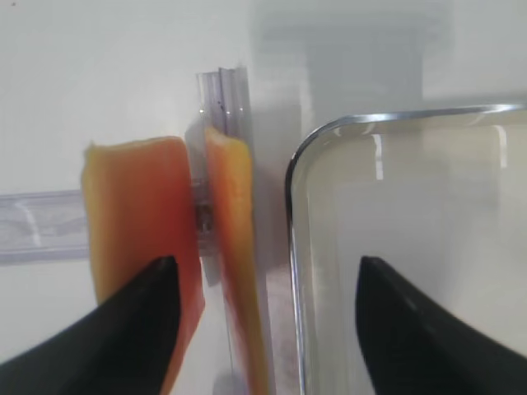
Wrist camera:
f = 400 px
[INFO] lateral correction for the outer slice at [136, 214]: Left.
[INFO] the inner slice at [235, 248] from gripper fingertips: 2.1 centimetres.
